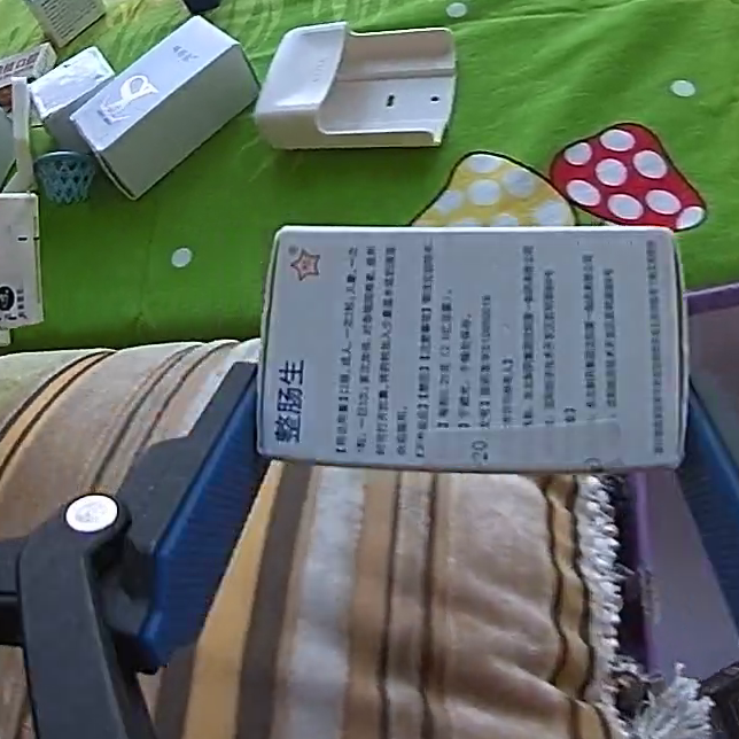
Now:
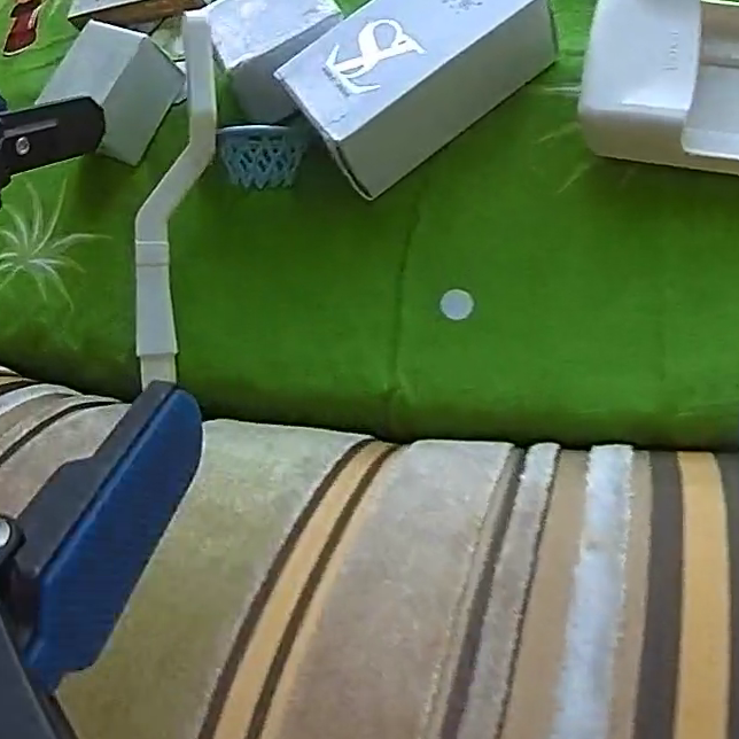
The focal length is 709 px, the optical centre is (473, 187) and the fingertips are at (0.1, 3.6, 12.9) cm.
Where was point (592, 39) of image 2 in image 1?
[270, 71]
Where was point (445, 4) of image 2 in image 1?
[174, 60]
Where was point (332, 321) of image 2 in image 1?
[105, 279]
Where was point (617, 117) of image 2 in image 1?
[274, 116]
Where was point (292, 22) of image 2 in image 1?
[85, 85]
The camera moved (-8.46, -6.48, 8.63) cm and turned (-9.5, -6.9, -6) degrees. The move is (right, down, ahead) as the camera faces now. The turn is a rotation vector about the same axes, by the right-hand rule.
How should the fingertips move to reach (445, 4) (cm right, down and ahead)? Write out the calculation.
In image 1: (174, 60)
Lens distortion: too large to triangulate
Depth ≈ 22.1 cm
Right of the camera ≈ -0.9 cm
Down from the camera ≈ -5.9 cm
From the fingertips = (right, down, depth) - fingertips = (-0.9, -5.9, 22.1) - (0.1, 3.6, 12.9) = (-1.0, -9.5, 9.2) cm
Between the fingers? no
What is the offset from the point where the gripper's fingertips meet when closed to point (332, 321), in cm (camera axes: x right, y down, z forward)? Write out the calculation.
In image 1: (105, 279)
Lens distortion: large, but it has little effect on this depth
Corrected for the turn = (105, 279) rotated by (9.5, 6.9, 6) degrees = (207, 127)
Disparity in y = 127 - 321 = -194 px
Pixels from centre = 127 - 187 = -60 px
Depth = (focal length * move down - pixels from centre * move ahead) / disparity = (709 * (-6.48) - (-60) * 8.63) / (-194) = (-4594.32 - (-517.8)) / (-194) = -4076.52 / (-194) = 21.0 cm
Right of the camera ≈ -4.3 cm
Down from the camera ≈ 4.1 cm
From the fingertips = (right, down, depth) - fingertips = (-4.3, 4.1, 21.0) - (0.1, 3.6, 12.9) = (-4.4, 0.5, 8.1) cm
Between the fingers? no
